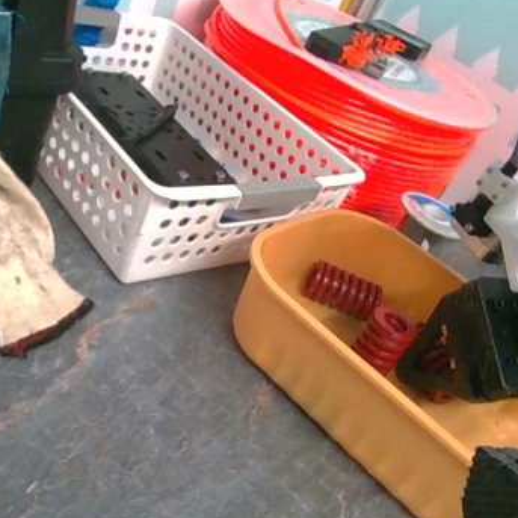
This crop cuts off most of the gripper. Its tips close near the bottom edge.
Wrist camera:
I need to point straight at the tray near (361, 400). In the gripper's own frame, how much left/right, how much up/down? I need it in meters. 0.092m to the right / 0.117m down
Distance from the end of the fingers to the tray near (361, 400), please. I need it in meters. about 0.246m
